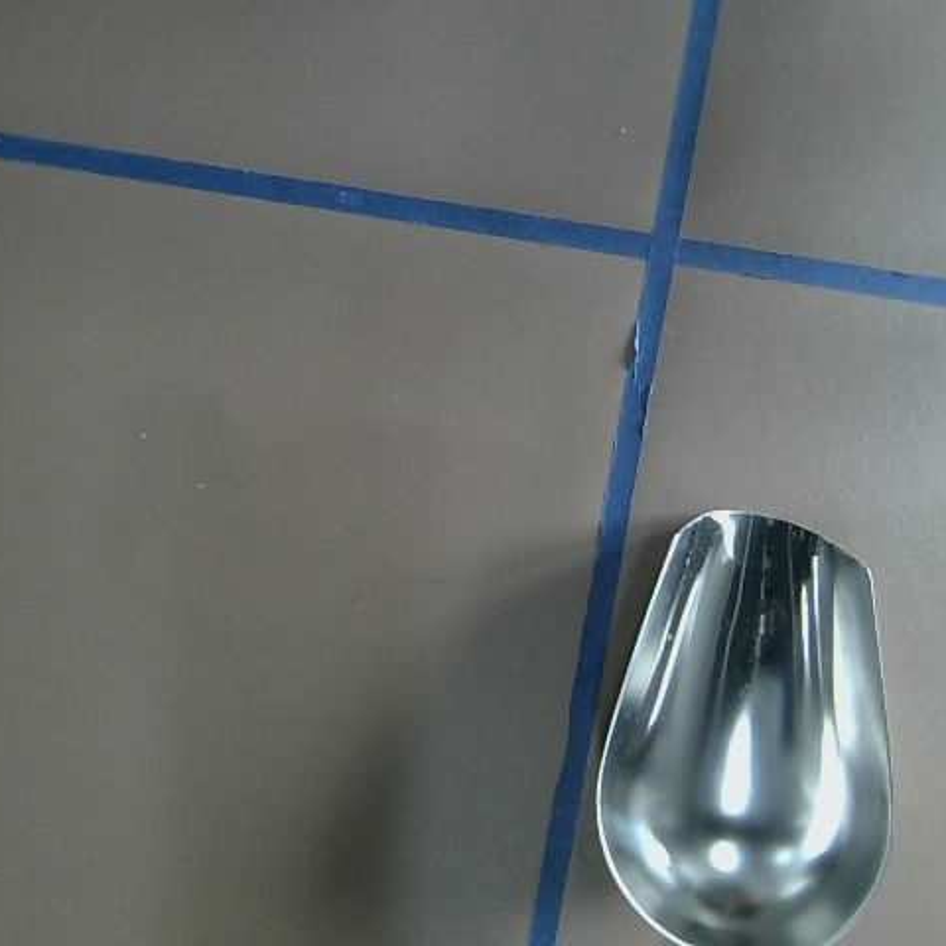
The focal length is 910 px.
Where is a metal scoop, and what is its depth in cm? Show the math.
Location: (745, 777)
Endpoints: (609, 728), (885, 728)
Span in the image = 885 - 609 = 276 px
Actual span: about 9.7 cm
Distance = focal length * actual span / span in the image = 910 * 9.7 / 276 = 32.0 cm
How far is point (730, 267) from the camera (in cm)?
34.7
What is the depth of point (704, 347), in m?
0.347
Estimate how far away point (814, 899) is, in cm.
31.1
